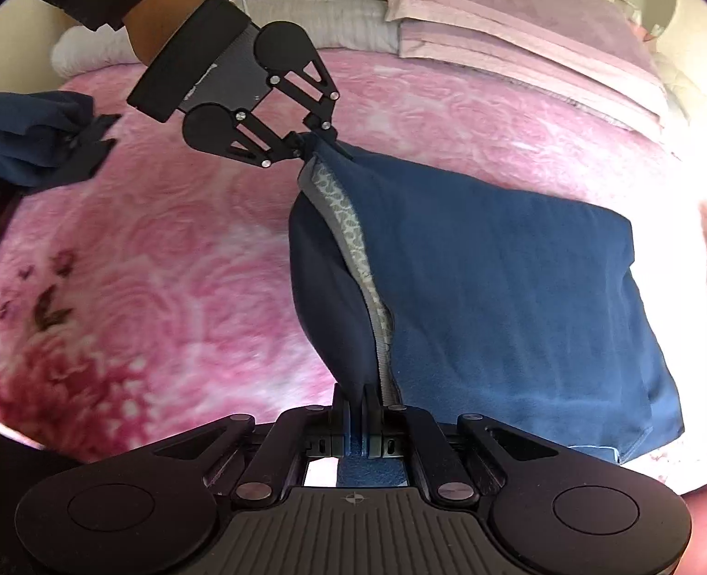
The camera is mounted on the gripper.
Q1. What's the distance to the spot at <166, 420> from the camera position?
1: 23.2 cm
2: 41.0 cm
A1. 1

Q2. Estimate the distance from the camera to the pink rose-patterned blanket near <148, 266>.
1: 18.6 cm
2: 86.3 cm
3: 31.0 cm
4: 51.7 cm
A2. 3

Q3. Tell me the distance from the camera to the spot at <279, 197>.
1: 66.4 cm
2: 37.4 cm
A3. 2

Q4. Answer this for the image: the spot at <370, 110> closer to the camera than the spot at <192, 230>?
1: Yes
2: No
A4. 2

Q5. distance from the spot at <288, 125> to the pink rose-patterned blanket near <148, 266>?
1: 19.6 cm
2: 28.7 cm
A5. 2

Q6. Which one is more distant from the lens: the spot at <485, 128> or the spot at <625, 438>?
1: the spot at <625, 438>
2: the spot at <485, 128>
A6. 2

